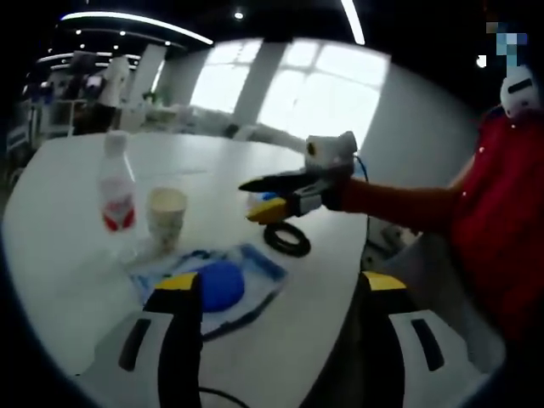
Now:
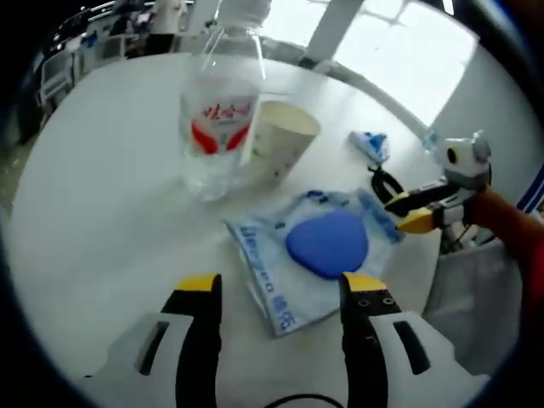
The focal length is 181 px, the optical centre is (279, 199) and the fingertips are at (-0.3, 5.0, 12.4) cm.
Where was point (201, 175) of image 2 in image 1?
[115, 245]
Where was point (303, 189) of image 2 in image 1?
[189, 250]
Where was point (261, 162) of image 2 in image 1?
[154, 234]
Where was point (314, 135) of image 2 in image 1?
[182, 209]
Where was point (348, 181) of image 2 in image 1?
[236, 238]
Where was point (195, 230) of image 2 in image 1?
[115, 282]
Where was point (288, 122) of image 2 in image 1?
[159, 205]
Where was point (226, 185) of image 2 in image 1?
[134, 252]
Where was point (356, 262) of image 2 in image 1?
[230, 299]
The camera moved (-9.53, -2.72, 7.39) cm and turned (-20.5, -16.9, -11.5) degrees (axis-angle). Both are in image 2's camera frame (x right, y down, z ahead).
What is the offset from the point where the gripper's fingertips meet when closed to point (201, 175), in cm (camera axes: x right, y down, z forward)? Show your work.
Same point in image 1: (115, 245)
Lens distortion: too large to triangulate
Depth ≈ 14.0 cm
Right of the camera ≈ -6.5 cm
Down from the camera ≈ -2.0 cm
From the fingertips = (right, down, depth) − fingertips = (-6.5, -2.0, 14.0) − (-0.3, 5.0, 12.4) = (-6.2, -7.0, 1.6) cm
If I closed now, would that point be between the fingertips? no
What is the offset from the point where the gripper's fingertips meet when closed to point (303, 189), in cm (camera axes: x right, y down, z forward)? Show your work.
Same point in image 1: (189, 250)
Lens distortion: too large to triangulate
Depth ≈ 22.9 cm
Right of the camera = (x − centre x) × depth / focal length = (303 − 279) × 22.9 / 181 = 3.0 cm
Down from the camera = (y − centre y) × depth / focal length = (189 − 199) × 22.9 / 181 = -1.3 cm
From the fingertips = (right, down, depth) − fingertips = (3.0, -1.3, 22.9) − (-0.3, 5.0, 12.4) = (3.3, -6.3, 10.5) cm
If I closed now, would that point be between the fingertips? no
